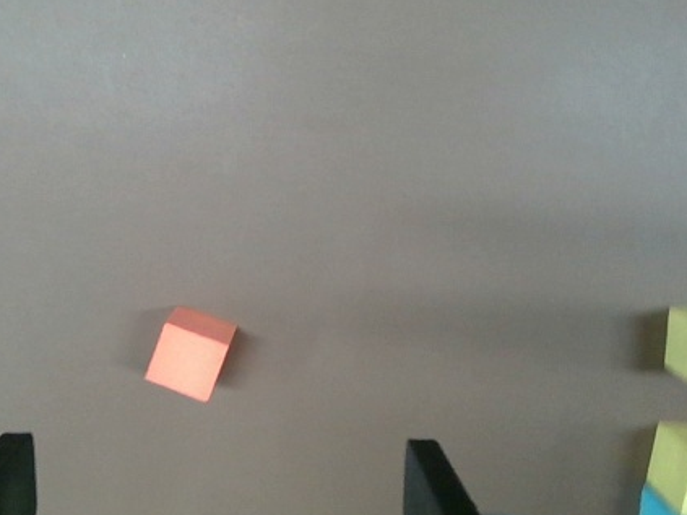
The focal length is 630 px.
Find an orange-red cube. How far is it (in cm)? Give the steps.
Position in the image: (195, 340)
Opposite edges: (175, 391), (205, 314)
Size in the image = √((205 − 175)² + (391 − 314)²) = 83 px
Real size ≈ 7.8 cm
Depth = focal length × real size ÷ size in the image = 630 × 7.8 ÷ 83 = 59.2 cm
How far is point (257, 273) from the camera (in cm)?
61.9
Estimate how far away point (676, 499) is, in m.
0.578
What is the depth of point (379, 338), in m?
0.620
